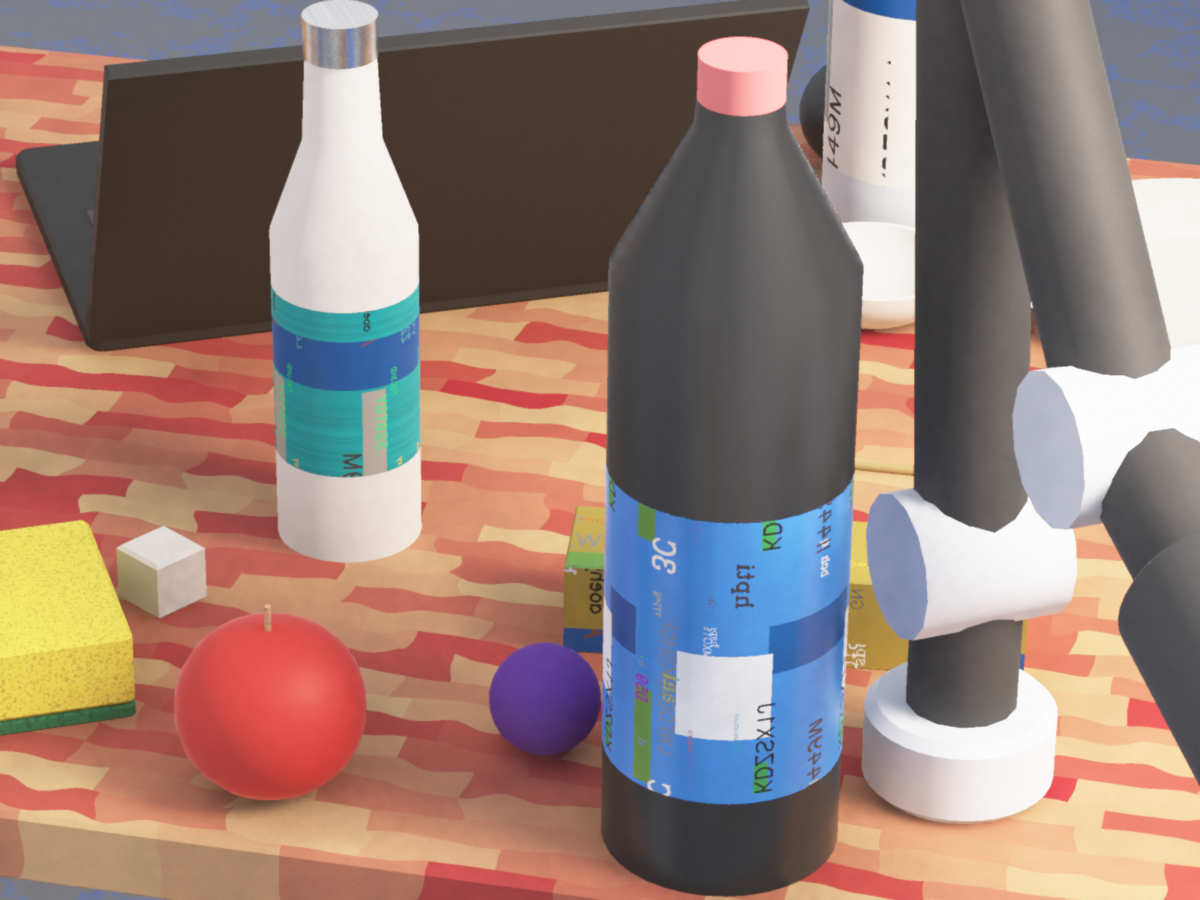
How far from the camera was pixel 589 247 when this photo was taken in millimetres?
1895

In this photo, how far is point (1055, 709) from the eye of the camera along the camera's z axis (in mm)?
1549

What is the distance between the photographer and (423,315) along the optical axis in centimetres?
190.4

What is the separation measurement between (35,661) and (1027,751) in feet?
1.237

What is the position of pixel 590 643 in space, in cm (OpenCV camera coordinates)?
(-0.4, 7.7, 163.8)

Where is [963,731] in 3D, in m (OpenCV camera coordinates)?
(0.135, 0.104, 1.528)

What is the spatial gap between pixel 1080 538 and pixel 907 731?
9.00 inches

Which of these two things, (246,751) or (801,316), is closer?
(801,316)

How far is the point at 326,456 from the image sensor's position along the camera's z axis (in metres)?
1.680

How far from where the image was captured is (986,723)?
1530 millimetres

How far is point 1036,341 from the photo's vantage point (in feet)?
6.194

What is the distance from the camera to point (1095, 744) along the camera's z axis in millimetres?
1586

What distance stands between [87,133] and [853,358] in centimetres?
75.7

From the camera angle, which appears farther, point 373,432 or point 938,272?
point 373,432

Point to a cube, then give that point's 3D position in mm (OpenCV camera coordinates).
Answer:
(161, 572), at (-175, 49, 1650)

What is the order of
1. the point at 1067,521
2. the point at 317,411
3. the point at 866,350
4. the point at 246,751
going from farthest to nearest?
the point at 866,350
the point at 317,411
the point at 246,751
the point at 1067,521

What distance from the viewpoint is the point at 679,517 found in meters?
1.423

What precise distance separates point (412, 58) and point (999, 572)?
397 mm
